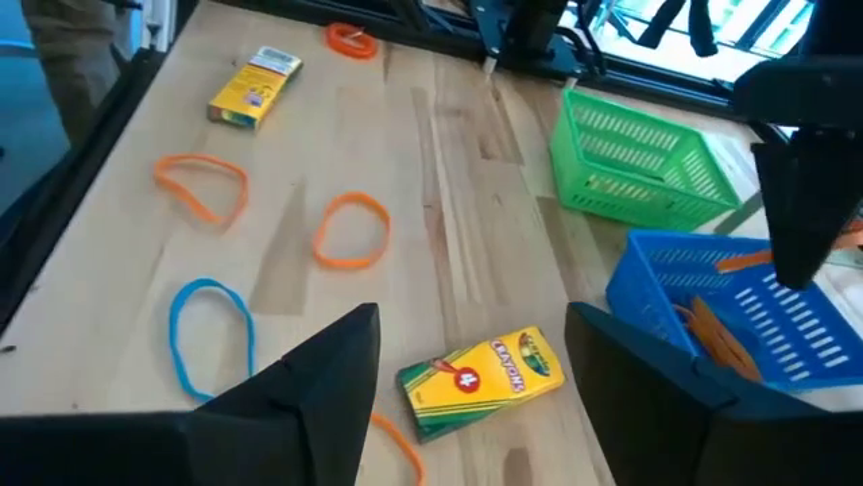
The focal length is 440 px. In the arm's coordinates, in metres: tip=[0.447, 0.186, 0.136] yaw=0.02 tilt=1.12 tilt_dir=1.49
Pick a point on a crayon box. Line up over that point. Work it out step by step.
Crayon box: at (492, 375)
Where the gripper would land: (398, 475)
Gap right in the image ≈ 0.049 m
Gap up in the image ≈ 0.052 m
Image right, in the arm's axes = (cos(yaw), sin(yaw)) = (cos(0.02), sin(0.02)) = (1.000, 0.020)
Image up, in the arm's axes = (-sin(yaw), cos(yaw)) = (-0.020, 1.000)
Move = gap right * image right + gap up * image up = 0.049 * (1.000, 0.020) + 0.052 * (-0.020, 1.000) = (0.048, 0.053) m
Goal = tip + move = (0.447, 0.186) + (0.048, 0.053) = (0.495, 0.239) m
Distance to move = sqrt(0.048^2 + 0.053^2) = 0.072 m
Lined up before moving (within 0.02 m)? 0.072 >= 0.02, so no
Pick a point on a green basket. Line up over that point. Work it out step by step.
Green basket: at (630, 189)
Where the gripper would land: (398, 475)
Gap right in the image ≈ 0.172 m
Gap up in the image ≈ 0.217 m
Image right, in the arm's axes = (cos(yaw), sin(yaw)) = (cos(0.02), sin(0.02)) = (1.000, 0.020)
Image up, in the arm's axes = (-sin(yaw), cos(yaw)) = (-0.020, 1.000)
Move = gap right * image right + gap up * image up = 0.172 * (1.000, 0.020) + 0.217 * (-0.020, 1.000) = (0.168, 0.220) m
Goal = tip + move = (0.447, 0.186) + (0.168, 0.220) = (0.615, 0.406) m
Distance to move = sqrt(0.168^2 + 0.220^2) = 0.277 m
Lined up before moving (within 0.02 m)? 0.277 >= 0.02, so no
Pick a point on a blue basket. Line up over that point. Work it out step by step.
Blue basket: at (796, 335)
Where the gripper would land: (398, 475)
Gap right in the image ≈ 0.285 m
Gap up in the image ≈ 0.107 m
Image right, in the arm's axes = (cos(yaw), sin(yaw)) = (cos(0.02), sin(0.02)) = (1.000, 0.020)
Image up, in the arm's axes = (-sin(yaw), cos(yaw)) = (-0.020, 1.000)
Move = gap right * image right + gap up * image up = 0.285 * (1.000, 0.020) + 0.107 * (-0.020, 1.000) = (0.283, 0.113) m
Goal = tip + move = (0.447, 0.186) + (0.283, 0.113) = (0.730, 0.299) m
Distance to move = sqrt(0.283^2 + 0.113^2) = 0.305 m
Lined up before moving (within 0.02 m)? 0.305 >= 0.02, so no
